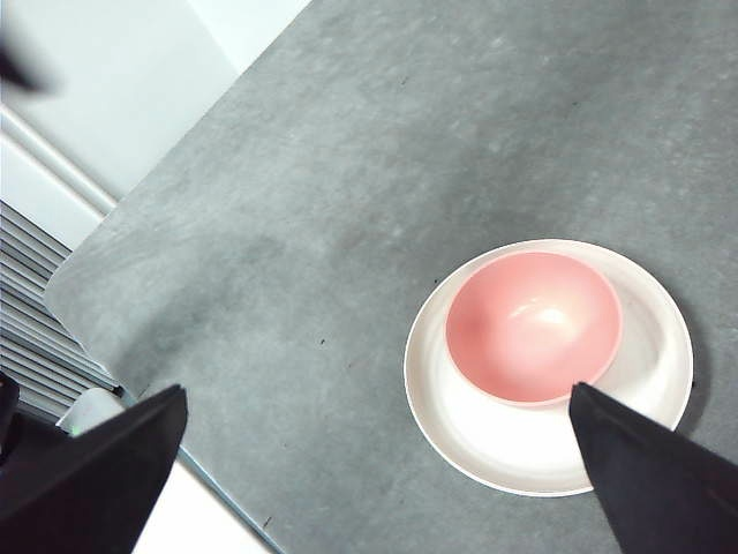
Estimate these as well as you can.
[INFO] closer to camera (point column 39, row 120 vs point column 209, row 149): point column 209, row 149
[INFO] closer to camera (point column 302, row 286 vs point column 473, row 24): point column 302, row 286
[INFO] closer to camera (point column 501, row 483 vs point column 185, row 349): point column 501, row 483
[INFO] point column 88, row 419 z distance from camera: 22.3 in
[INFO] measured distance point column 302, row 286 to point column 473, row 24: 16.8 in
